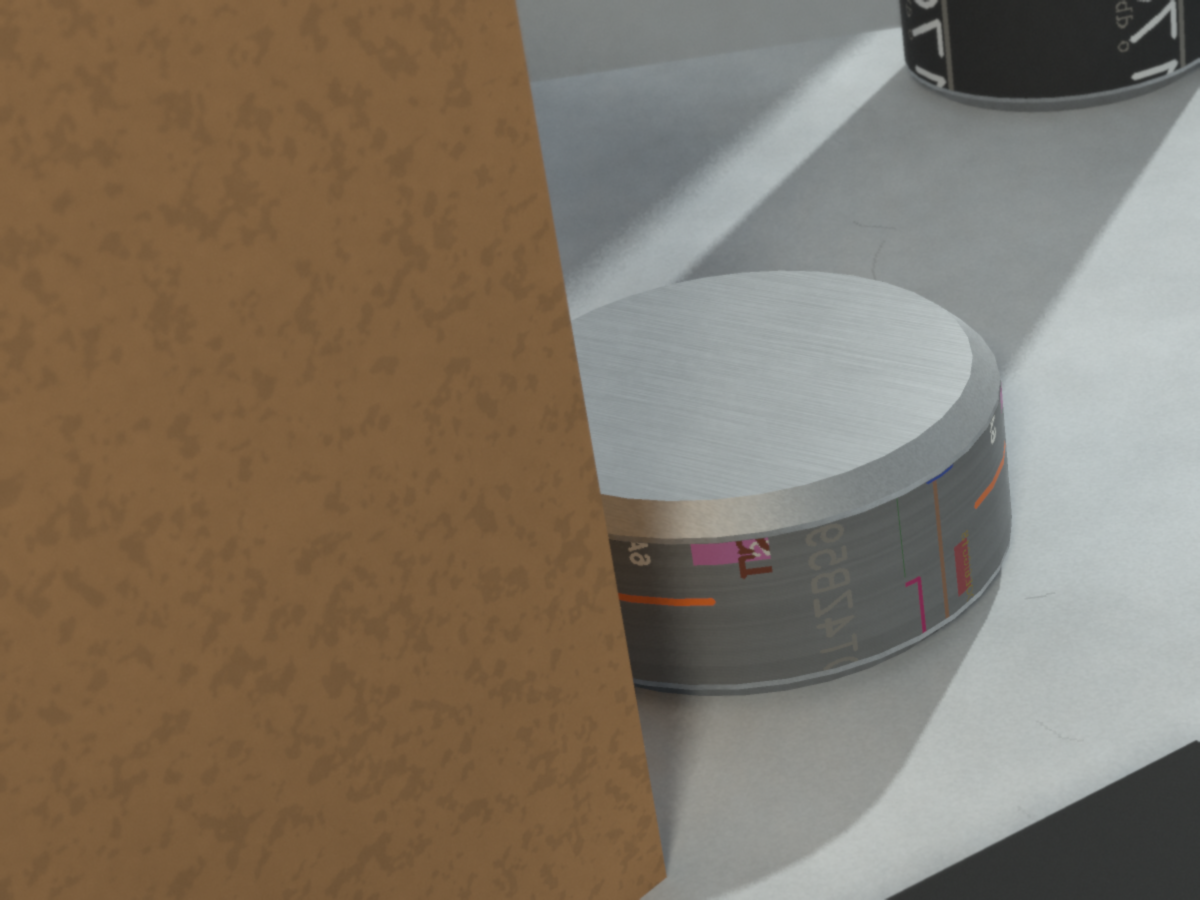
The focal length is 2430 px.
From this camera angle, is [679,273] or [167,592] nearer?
[167,592]

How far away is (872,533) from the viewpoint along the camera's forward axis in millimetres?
357

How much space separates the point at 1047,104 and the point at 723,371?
0.192m

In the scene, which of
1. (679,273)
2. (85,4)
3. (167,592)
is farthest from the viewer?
(679,273)

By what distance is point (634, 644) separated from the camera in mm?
367

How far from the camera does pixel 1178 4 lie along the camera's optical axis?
0.545 metres

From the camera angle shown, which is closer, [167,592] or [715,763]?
[167,592]

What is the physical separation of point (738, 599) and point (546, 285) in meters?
0.084

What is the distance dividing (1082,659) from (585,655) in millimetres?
92

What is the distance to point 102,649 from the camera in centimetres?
25.5

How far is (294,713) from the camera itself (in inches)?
10.93

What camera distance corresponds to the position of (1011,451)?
42.4 centimetres

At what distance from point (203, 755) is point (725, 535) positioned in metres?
0.107

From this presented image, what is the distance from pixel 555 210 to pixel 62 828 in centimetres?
30.8

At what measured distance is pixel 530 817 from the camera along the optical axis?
312 millimetres

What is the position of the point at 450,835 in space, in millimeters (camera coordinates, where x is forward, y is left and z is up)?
(302, 19, -48)

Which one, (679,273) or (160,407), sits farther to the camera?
(679,273)

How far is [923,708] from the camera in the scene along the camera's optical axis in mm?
362

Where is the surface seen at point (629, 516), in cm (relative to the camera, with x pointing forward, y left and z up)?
(35.8, -0.4, -1.0)

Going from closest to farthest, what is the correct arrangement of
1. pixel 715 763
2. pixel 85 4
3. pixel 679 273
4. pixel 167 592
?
1. pixel 85 4
2. pixel 167 592
3. pixel 715 763
4. pixel 679 273

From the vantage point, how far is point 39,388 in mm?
242

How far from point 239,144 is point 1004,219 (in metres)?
0.283

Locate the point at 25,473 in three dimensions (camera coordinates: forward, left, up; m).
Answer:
(0.243, 0.058, -0.002)
